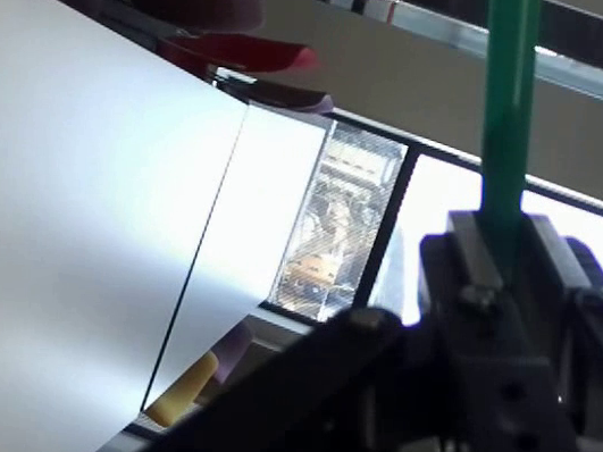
**Question:** Which lies at a shorter distance from the camera: the point at (40, 182) or the point at (97, 256)?
**Answer:** Of the point at (40, 182) and the point at (97, 256), the shallower in depth is the point at (40, 182).

**Question:** Between the point at (157, 197) and the point at (383, 245), which is further from where the shot was taken?
**Answer:** Of the point at (383, 245) and the point at (157, 197), the one with the larger depth is the point at (383, 245).

**Question:** Guess how far the point at (64, 373) is from the lens.
**Answer:** The point at (64, 373) is at a depth of 1.25 metres.

**Question:** Let me check the distance from the point at (383, 245) to the point at (157, 197).
**Answer:** A string stretched from the point at (383, 245) to the point at (157, 197) would measure 2.70 metres.

**Question:** Please report the distance between the lens and the point at (219, 15).
**Answer:** The point at (219, 15) appears at a camera distance of 1.47 metres.

**Question:** Depth reading at the point at (403, 250)?
**Answer:** The distance between the lens and the point at (403, 250) is 3.99 metres.

**Question:** Can you estimate how far the point at (40, 182) is from the point at (219, 15)?
**Answer:** The direct distance between the point at (219, 15) and the point at (40, 182) works out to 0.67 metres.

**Question:** What is the Euclidean distance between the point at (97, 256) and the point at (403, 250)?
**Answer:** Going straight from the point at (97, 256) to the point at (403, 250) covers 2.91 metres.

